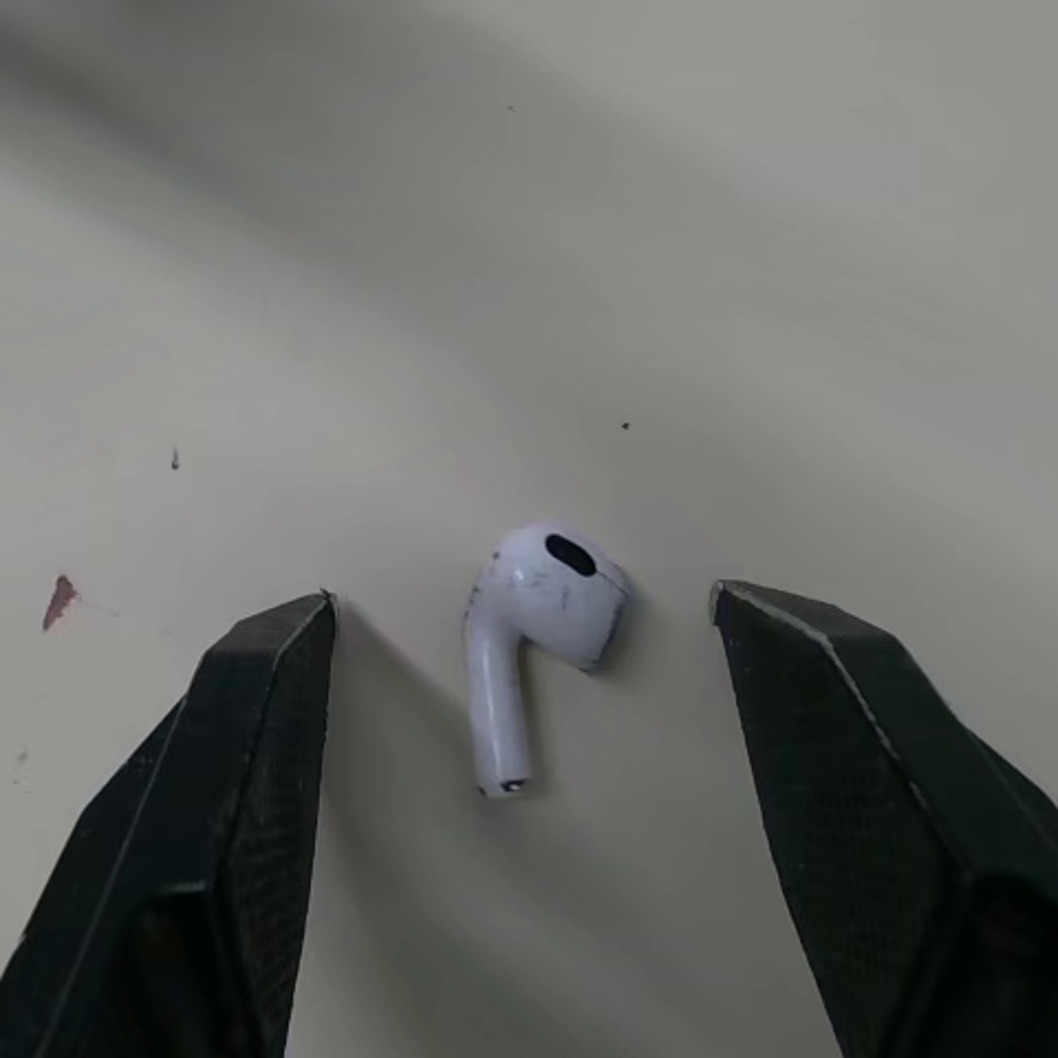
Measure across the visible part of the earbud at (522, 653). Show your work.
Actual span ≈ 2.7 cm
Opposite edges: (474, 750), (578, 541)
Apparent span = √((578 - 474)² + (750 - 541)²) = 233 px
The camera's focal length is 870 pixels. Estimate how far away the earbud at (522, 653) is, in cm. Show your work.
Depth = focal length · actual span / apparent span = 870 · 2.7 / 233 = 10.1 cm
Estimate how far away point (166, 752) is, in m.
0.068
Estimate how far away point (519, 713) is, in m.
0.098
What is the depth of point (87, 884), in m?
0.061
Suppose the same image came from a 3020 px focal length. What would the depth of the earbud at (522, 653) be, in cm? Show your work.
Depth = focal length · actual span / apparent span = 3020 · 2.7 / 233 = 35.0 cm
